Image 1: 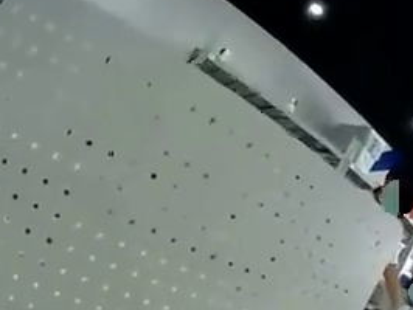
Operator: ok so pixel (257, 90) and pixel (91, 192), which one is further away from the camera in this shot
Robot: pixel (257, 90)
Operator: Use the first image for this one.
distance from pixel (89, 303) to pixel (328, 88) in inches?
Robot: 133.1
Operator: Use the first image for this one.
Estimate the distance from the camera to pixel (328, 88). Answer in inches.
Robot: 129.3
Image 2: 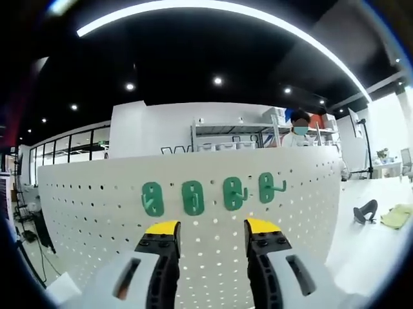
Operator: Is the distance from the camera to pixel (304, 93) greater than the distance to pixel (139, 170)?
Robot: yes
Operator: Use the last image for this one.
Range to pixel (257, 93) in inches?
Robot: 110.9
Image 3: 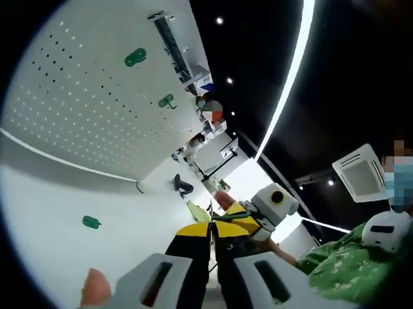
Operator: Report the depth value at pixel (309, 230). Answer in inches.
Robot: 162.0
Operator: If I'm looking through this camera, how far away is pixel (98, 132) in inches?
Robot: 9.6
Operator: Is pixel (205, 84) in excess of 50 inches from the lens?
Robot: yes
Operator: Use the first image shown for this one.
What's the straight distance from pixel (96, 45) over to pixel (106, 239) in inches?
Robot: 7.6
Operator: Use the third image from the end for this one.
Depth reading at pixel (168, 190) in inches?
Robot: 13.5
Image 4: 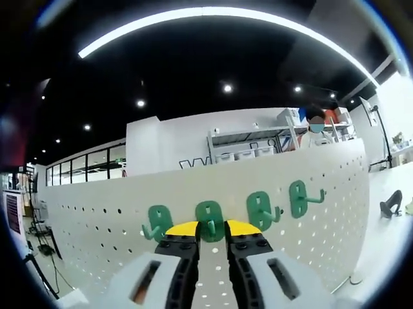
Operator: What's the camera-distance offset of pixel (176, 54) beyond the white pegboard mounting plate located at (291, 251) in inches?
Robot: 59.5
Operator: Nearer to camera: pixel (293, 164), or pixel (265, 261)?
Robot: pixel (265, 261)
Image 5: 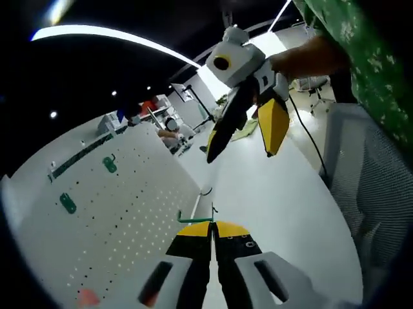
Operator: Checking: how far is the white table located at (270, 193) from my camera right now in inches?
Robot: 13.5
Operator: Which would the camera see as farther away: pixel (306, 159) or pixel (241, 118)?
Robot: pixel (306, 159)
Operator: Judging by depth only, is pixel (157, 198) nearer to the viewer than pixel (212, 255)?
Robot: no
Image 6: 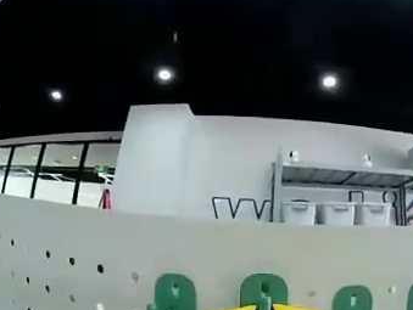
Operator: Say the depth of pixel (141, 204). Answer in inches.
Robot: 98.6
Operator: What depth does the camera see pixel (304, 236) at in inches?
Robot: 5.0
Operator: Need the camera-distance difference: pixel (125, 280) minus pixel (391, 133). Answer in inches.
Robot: -95.6
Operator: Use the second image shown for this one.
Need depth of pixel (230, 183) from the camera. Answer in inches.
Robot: 6.8
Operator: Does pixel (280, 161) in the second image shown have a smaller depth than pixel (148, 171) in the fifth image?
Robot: yes
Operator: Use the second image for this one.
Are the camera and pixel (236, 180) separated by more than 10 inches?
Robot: no
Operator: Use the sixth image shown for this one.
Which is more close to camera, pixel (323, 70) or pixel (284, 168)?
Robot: pixel (284, 168)
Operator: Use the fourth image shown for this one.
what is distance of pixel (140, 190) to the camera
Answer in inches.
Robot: 5.0
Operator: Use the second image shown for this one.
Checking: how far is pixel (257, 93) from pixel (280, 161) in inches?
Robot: 126.4
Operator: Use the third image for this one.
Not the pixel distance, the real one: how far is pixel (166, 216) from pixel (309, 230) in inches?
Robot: 256.1
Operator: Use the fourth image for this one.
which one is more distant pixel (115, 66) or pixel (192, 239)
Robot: pixel (115, 66)
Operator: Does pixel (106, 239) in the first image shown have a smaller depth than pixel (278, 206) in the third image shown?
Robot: no
